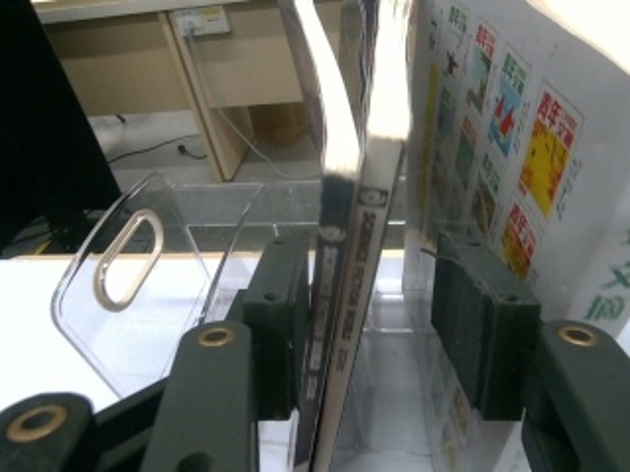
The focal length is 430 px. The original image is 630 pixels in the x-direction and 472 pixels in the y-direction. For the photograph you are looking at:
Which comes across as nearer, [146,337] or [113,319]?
[113,319]

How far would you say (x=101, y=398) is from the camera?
1.156 feet

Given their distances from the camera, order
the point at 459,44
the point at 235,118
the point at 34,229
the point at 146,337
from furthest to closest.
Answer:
the point at 235,118 → the point at 34,229 → the point at 146,337 → the point at 459,44

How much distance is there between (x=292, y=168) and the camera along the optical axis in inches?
72.18

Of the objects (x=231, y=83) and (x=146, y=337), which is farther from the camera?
(x=231, y=83)

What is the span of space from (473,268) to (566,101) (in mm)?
36

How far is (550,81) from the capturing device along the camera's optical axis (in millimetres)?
84

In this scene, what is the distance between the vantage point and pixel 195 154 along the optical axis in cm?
204.2

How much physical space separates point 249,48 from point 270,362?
1.53 metres

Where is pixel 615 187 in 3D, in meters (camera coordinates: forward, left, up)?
(0.082, -0.060, 0.010)

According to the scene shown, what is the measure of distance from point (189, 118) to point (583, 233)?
244.8 cm

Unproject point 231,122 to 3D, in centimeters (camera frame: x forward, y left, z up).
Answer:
(179.3, 34.4, 46.9)

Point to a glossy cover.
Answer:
[351,244]

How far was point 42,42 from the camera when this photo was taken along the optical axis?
1.15 m

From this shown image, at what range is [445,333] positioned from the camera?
9.5cm

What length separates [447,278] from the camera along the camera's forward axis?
9.3cm

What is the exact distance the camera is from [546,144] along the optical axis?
0.11 m

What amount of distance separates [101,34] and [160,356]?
1520 millimetres
